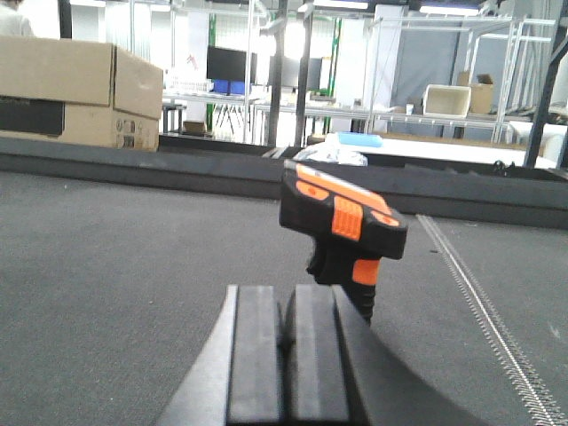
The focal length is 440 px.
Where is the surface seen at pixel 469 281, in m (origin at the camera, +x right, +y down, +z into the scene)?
(0.254, 0.110, 0.604)

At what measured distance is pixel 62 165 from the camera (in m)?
0.98

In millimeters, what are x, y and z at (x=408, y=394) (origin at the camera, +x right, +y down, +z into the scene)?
(22, 33, 77)

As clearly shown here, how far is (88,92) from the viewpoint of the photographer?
3.147 feet

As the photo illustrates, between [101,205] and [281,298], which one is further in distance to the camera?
[101,205]

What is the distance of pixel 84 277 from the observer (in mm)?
532

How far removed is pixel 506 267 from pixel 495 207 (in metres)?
0.25

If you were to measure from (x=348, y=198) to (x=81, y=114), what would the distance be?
85.8cm

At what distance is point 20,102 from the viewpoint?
0.97m

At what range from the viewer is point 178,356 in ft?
1.30

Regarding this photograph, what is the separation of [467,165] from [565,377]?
1.54 meters

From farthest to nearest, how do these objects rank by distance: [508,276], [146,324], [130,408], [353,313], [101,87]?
1. [101,87]
2. [508,276]
3. [146,324]
4. [130,408]
5. [353,313]

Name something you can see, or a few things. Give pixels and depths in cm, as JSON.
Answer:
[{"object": "scanner", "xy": [342, 227], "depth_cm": 30.3}]

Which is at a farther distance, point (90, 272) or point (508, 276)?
point (508, 276)

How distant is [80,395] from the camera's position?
0.34 m

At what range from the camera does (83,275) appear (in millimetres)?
537

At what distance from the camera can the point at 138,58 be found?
106.3 centimetres

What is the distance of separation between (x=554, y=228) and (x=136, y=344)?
818mm
